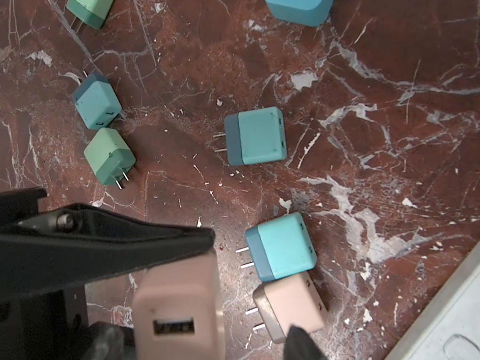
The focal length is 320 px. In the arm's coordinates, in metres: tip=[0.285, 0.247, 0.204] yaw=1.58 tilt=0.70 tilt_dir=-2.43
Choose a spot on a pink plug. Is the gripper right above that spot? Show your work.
Pink plug: pixel (179, 345)
Where the gripper would land: (195, 341)
Error right in the picture ≈ -0.005 m
Error up in the picture ≈ -0.001 m
Picture right, in the arm's axes = (cos(yaw), sin(yaw)) = (cos(1.58), sin(1.58)) = (-0.009, 1.000)
Picture up, in the arm's axes = (-sin(yaw), cos(yaw)) = (-1.000, -0.009)
Move = error right × picture right + error up × picture up = -0.005 × (-0.009, 1.000) + (-0.001) × (-1.000, -0.009) = (0.001, -0.005) m
Goal = tip + move = (0.285, 0.247) + (0.001, -0.005) = (0.286, 0.242) m
Distance to move = √(0.001² + (-0.005)²) = 0.005 m
Lined up (within 0.02 m)? 0.005 < 0.02, so yes
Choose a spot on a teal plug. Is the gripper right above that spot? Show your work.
Teal plug: pixel (283, 249)
Where the gripper would land: (195, 341)
Error right in the picture ≈ -0.015 m (measured parallel to the ground, though from here the point appears right of the landing spot)
Error up in the picture ≈ -0.009 m (measured parallel to the ground, though from here the point appears above the landing spot)
Picture right, in the arm's axes = (cos(yaw), sin(yaw)) = (cos(1.58), sin(1.58)) = (-0.009, 1.000)
Picture up, in the arm's axes = (-sin(yaw), cos(yaw)) = (-1.000, -0.009)
Move = error right × picture right + error up × picture up = -0.015 × (-0.009, 1.000) + (-0.009) × (-1.000, -0.009) = (0.009, -0.015) m
Goal = tip + move = (0.285, 0.247) + (0.009, -0.015) = (0.294, 0.232) m
Distance to move = √(0.009² + (-0.015)²) = 0.017 m
Lined up (within 0.02 m)? 0.017 < 0.02, so yes
